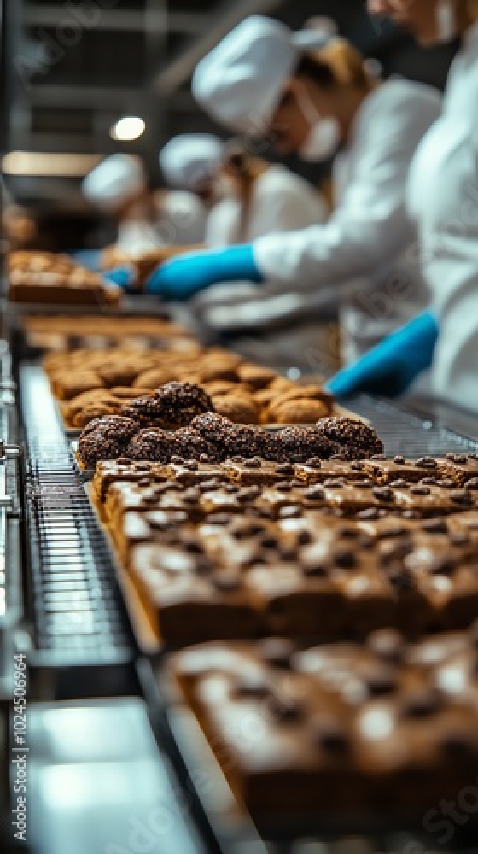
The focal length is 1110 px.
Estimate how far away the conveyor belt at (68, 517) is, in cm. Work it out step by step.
Edges: (38, 365), (60, 665)
Actual size ≈ 34.2 cm
Apparent size = √((60 − 38)² + (665 − 365)²) = 301 px
Depth = focal length × actual size / apparent size = 1110 × 34.2 / 301 = 126.1 cm
